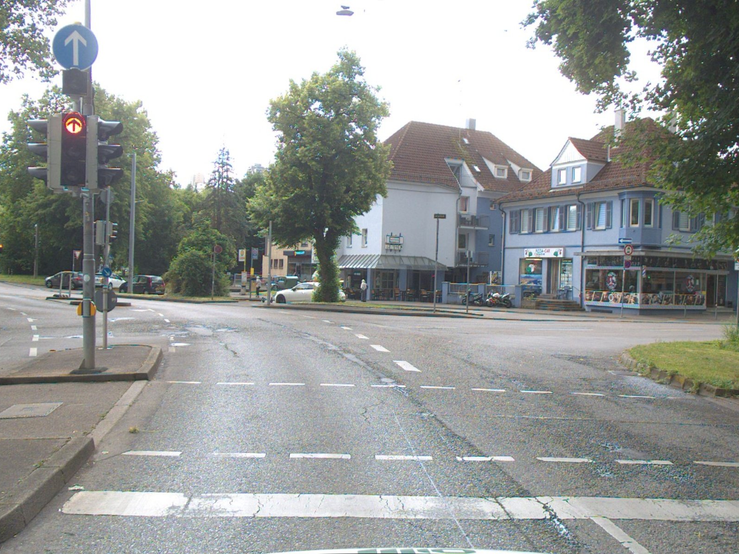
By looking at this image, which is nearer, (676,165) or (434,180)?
(676,165)

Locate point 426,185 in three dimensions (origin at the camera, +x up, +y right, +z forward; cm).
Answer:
(677, 440, 5777)

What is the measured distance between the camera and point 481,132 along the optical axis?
66981 mm

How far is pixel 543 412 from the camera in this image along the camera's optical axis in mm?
8660

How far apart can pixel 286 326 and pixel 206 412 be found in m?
13.8

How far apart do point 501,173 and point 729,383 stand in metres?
53.7

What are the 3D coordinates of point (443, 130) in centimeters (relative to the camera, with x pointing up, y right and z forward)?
(1214, 646, 6469)

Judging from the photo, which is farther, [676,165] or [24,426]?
[676,165]

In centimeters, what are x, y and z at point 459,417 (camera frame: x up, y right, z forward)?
(-146, 98, 814)

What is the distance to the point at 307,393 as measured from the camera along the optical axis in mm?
9455

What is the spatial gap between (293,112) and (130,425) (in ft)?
99.6

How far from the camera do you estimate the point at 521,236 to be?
53.3 meters

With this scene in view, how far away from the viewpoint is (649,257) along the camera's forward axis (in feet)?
143

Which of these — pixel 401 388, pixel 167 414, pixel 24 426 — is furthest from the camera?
pixel 401 388

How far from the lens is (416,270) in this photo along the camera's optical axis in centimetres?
6016

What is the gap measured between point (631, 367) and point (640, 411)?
5.34m

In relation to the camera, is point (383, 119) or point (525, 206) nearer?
point (383, 119)

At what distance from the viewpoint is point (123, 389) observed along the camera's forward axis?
9.46 m

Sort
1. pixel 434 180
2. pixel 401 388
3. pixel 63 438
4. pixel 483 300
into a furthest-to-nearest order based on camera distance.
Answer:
pixel 434 180, pixel 483 300, pixel 401 388, pixel 63 438

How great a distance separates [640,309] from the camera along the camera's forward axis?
43.3 metres

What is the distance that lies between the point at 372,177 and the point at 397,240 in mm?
22667

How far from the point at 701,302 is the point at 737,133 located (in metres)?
33.7

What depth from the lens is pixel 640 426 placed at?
7.95 meters
